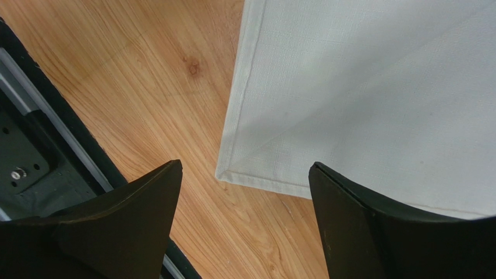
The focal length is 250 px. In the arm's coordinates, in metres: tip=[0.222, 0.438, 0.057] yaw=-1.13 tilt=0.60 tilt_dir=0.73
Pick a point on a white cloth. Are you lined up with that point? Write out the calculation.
White cloth: pixel (364, 89)
Where the gripper would land, going straight down: (255, 144)
Offset right in the picture ≈ 0.072 m
Offset up in the picture ≈ 0.042 m
Picture right, in the arm's axes = (cos(yaw), sin(yaw)) = (cos(-1.13), sin(-1.13)) = (0.427, -0.904)
Picture up, in the arm's axes = (-sin(yaw), cos(yaw)) = (0.904, 0.427)
Move = offset right × picture right + offset up × picture up = 0.072 × (0.427, -0.904) + 0.042 × (0.904, 0.427) = (0.069, -0.047) m
Goal = tip + move = (0.222, 0.438) + (0.069, -0.047) = (0.291, 0.391) m
Length of the move = √(0.069² + (-0.047)²) = 0.083 m
Lined up (within 0.02 m)? 0.083 ≥ 0.02, so no
